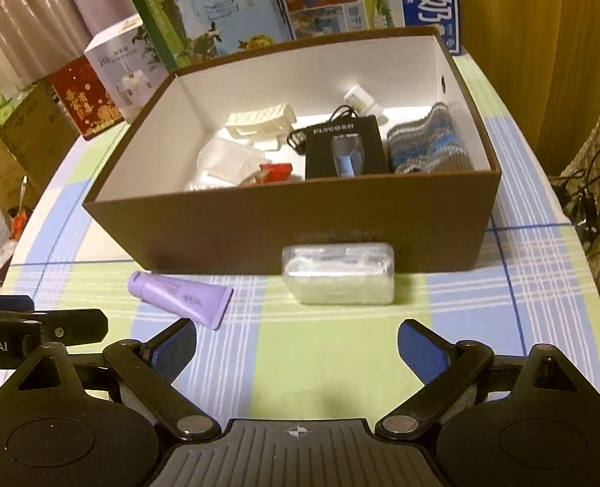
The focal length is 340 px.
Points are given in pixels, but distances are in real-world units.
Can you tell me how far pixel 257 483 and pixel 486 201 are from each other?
22.0 centimetres

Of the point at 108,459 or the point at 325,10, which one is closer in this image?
the point at 108,459

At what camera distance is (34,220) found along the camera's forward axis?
1.685 ft

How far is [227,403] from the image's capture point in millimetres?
266

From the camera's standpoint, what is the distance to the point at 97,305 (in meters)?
0.363

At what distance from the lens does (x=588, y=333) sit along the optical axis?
216mm

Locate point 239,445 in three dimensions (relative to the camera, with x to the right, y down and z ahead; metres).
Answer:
(-0.010, 0.034, 0.052)

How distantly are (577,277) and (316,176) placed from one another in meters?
0.269

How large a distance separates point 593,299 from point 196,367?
36.7cm

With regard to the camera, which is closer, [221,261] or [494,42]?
[221,261]

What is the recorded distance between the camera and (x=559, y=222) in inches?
11.11

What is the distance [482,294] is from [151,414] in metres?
0.279

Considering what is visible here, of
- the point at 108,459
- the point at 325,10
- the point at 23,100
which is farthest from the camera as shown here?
the point at 23,100

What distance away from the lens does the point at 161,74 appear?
51.9 cm

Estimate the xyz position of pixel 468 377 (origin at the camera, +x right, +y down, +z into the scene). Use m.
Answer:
(0.040, 0.032, 0.072)

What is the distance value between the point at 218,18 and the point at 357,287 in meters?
0.444

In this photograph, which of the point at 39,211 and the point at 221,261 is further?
the point at 39,211

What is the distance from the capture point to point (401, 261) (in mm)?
282

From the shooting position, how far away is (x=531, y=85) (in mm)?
602

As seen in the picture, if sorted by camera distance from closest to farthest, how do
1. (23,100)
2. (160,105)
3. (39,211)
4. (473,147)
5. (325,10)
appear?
(473,147)
(160,105)
(325,10)
(39,211)
(23,100)

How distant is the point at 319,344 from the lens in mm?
281

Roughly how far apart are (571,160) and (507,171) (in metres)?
0.698

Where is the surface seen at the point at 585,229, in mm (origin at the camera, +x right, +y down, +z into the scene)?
(541, -25, 500)
